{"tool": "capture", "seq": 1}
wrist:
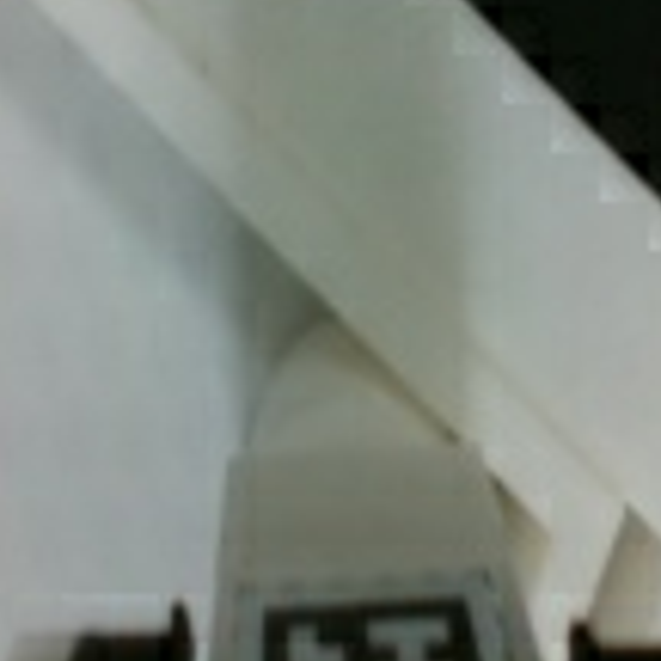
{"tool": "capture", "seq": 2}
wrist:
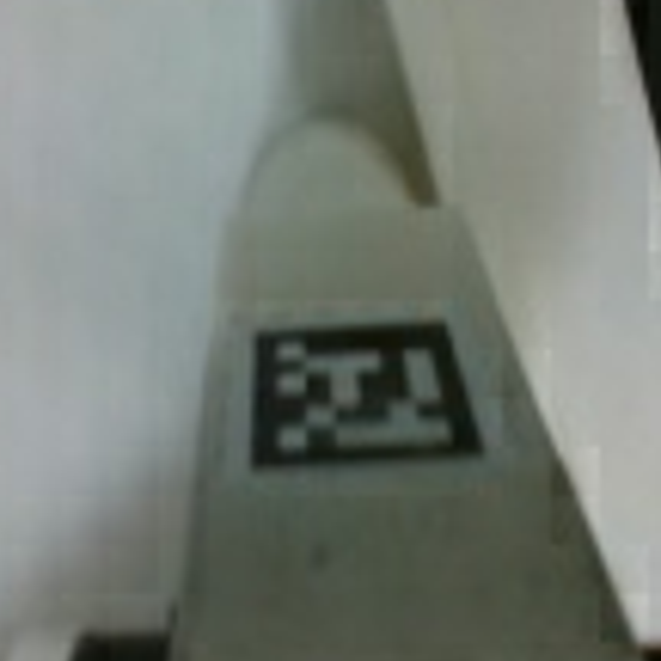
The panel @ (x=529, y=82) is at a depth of 0.126 m.
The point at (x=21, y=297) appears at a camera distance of 0.155 m.
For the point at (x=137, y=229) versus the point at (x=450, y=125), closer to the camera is the point at (x=450, y=125).
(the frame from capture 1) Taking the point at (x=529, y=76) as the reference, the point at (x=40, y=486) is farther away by 0.036 m.
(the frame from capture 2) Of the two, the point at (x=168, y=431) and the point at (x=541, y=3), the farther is the point at (x=168, y=431).
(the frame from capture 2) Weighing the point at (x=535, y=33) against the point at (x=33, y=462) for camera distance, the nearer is the point at (x=535, y=33).
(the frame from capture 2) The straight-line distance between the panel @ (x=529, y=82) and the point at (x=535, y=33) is 0.004 m.
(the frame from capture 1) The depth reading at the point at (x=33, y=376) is 0.151 m.
